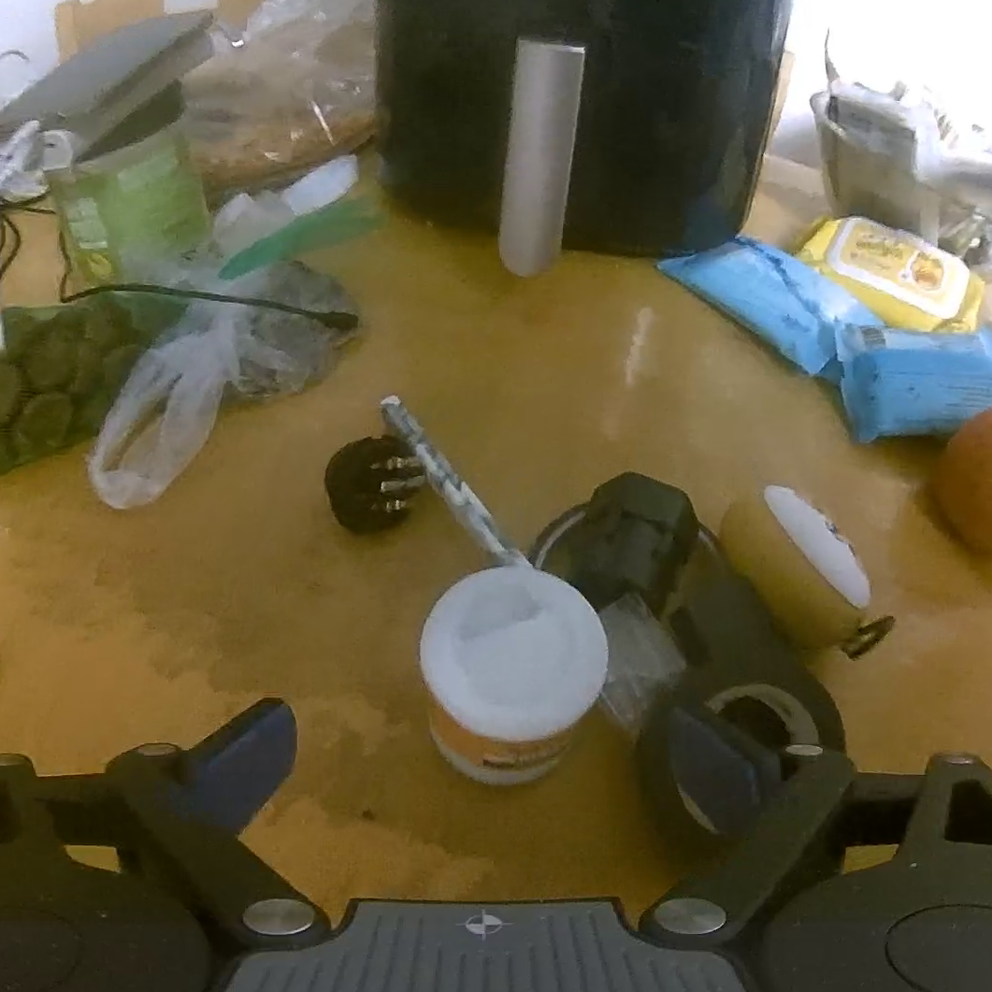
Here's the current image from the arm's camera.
- From what you can see, is the white lid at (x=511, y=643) too wide to fit between fingers opened to 100 mm?
= no
- Toward the white lid at (x=511, y=643), how far does the black air fryer at (x=568, y=107) need to go in each camera direction: left/right, up/down, forward/back? Answer in millimeters. Use signs: + is right and down and forward.
= [-32, +236, -80]
